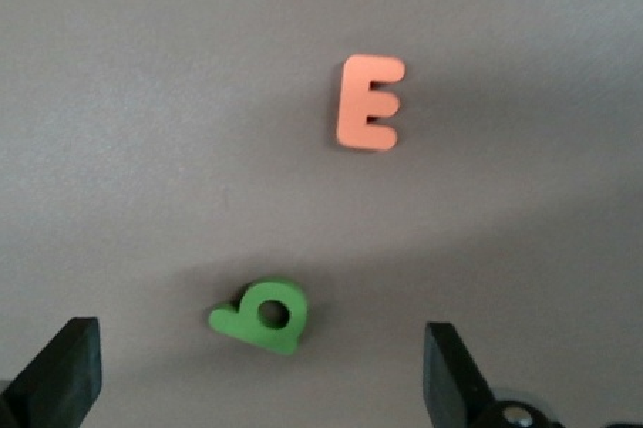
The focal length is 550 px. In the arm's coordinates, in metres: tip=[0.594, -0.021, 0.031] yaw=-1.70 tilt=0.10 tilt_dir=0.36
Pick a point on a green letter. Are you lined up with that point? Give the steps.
Green letter: at (261, 314)
Where the gripper would land: (274, 310)
Gap right in the picture ≈ -0.005 m
Gap up in the picture ≈ -0.001 m
Picture right, in the arm's axes = (cos(yaw), sin(yaw)) = (cos(-1.70), sin(-1.70)) = (-0.129, -0.992)
Picture up, in the arm's axes = (-sin(yaw), cos(yaw)) = (0.992, -0.129)
Move = gap right * picture right + gap up * picture up = -0.005 * (-0.129, -0.992) + (-0.001) * (0.992, -0.129) = (0.000, 0.005) m
Target = tip + move = (0.594, -0.021) + (0.000, 0.005) = (0.594, -0.016) m
Distance to move = sqrt(0.000^2 + 0.005^2) = 0.005 m
Lined up (within 0.02 m)? 0.005 < 0.02, so yes
